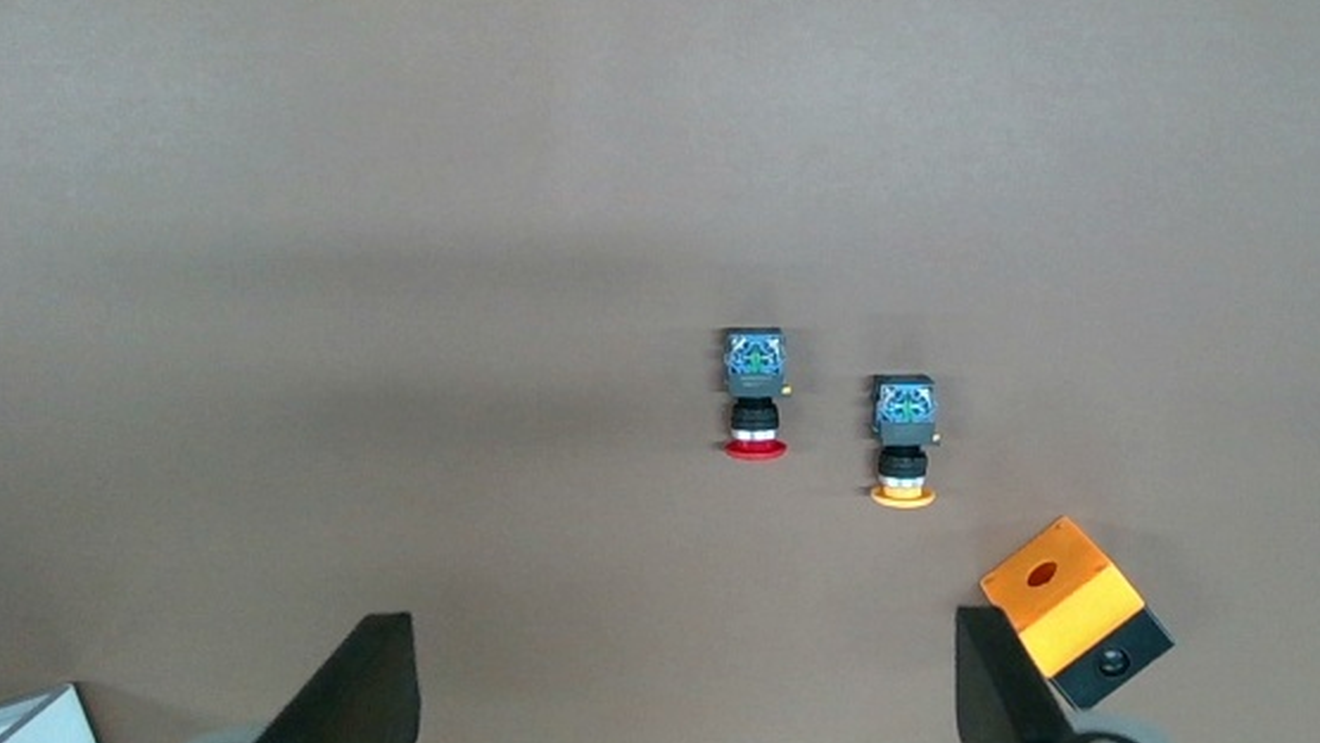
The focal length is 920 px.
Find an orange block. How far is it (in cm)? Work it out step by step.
Position in the image: (1060, 589)
Opposite edges: (1023, 546), (1097, 642)
Size in pixels = √((1097 − 1023)² + (642 − 546)²) = 121 px
Real size ≈ 7.6 cm
Depth = focal length × real size / size in pixels = 920 × 7.6 / 121 = 57.8 cm
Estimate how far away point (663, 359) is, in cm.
56.5
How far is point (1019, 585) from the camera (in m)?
0.56
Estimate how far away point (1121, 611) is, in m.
0.52
